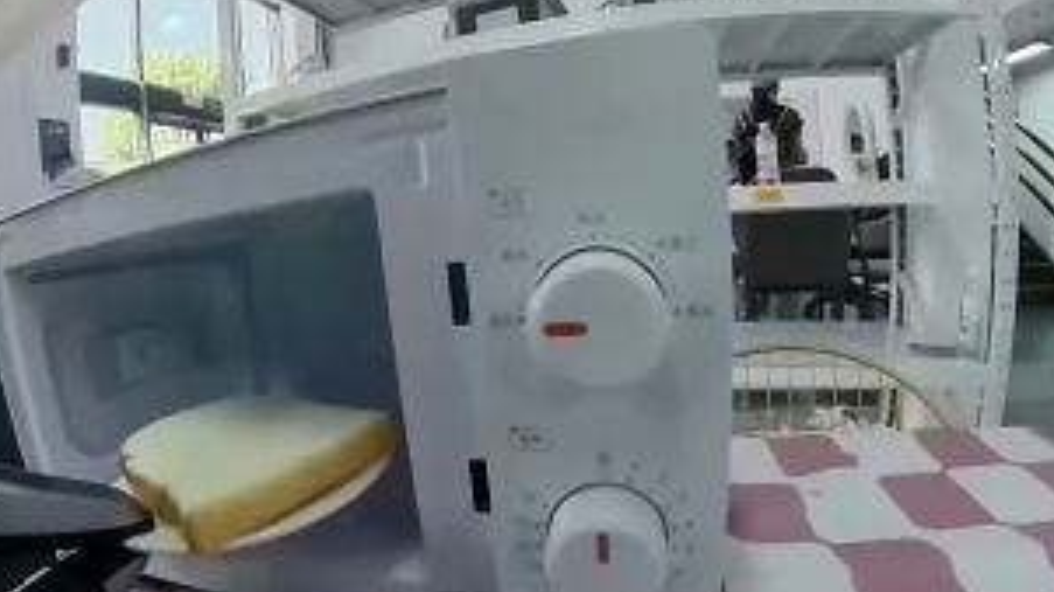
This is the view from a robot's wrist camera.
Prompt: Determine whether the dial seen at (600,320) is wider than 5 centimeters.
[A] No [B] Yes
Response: A

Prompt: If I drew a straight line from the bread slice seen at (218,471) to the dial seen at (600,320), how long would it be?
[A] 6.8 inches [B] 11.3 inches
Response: A

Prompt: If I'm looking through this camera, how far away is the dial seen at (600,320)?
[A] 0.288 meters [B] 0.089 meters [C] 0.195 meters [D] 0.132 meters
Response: D

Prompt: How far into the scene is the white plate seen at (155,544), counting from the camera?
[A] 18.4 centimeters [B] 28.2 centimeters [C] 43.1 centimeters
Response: A

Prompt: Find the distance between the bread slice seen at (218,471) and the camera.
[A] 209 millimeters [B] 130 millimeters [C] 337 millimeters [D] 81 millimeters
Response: A

